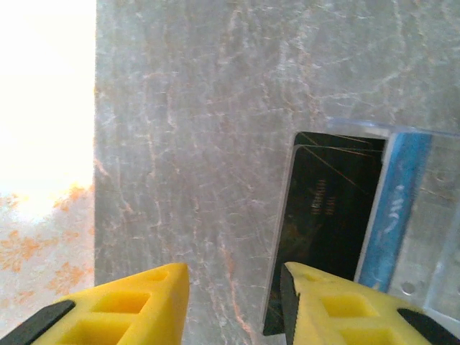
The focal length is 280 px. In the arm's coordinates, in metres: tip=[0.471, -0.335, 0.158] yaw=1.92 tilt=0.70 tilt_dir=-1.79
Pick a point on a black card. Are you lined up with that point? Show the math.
Black card: at (327, 230)
Where the gripper would land if lowered vertically: (269, 252)
Offset right in the picture ≈ 0.018 m
Offset up in the picture ≈ 0.008 m
Picture right, in the arm's axes = (cos(yaw), sin(yaw)) = (cos(1.92), sin(1.92)) = (-0.342, 0.940)
Picture up, in the arm's axes = (-sin(yaw), cos(yaw)) = (-0.940, -0.342)
Move = offset right × picture right + offset up × picture up = 0.018 × (-0.342, 0.940) + 0.008 × (-0.940, -0.342) = (-0.014, 0.014) m
Target = tip + move = (0.471, -0.335) + (-0.014, 0.014) = (0.457, -0.321) m
Distance to move = √((-0.014)² + 0.014²) = 0.01980 m
Lined up (within 0.02 m)? 0.01980 < 0.02, so yes
